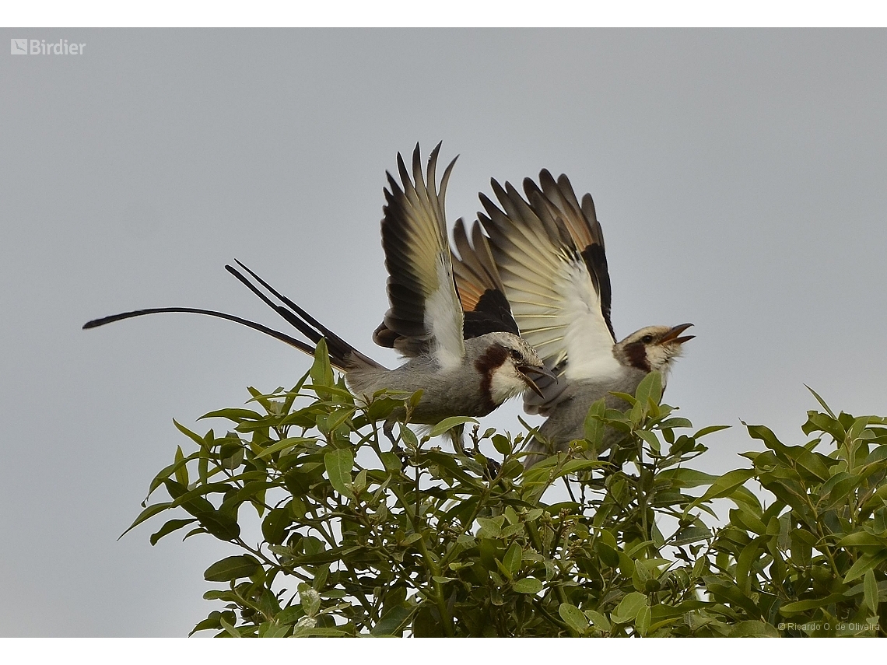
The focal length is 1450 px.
Between the bird with open beak at (410, 317) and the spot at pixel (357, 488), which is further from where the shot was taken? bird with open beak at (410, 317)
What's the camera depth reading for the spot at pixel (560, 540)? In inches, please. Round it. Number only. 25
Roughly how far is the bird with open beak at (410, 317) from the spot at pixel (366, 425) in the actual scene? In inches, please. Round it. Number only. 10
how far away is the spot at pixel (357, 488) from the spot at pixel (560, 540)
In inches, please. Round it. Number only. 4
how far away is the spot at pixel (366, 425) from the camera in this shot
In inches, please. Round it. Number only. 25
Depth reading at the spot at pixel (311, 470)? In inches, please. Round it. Number only. 24
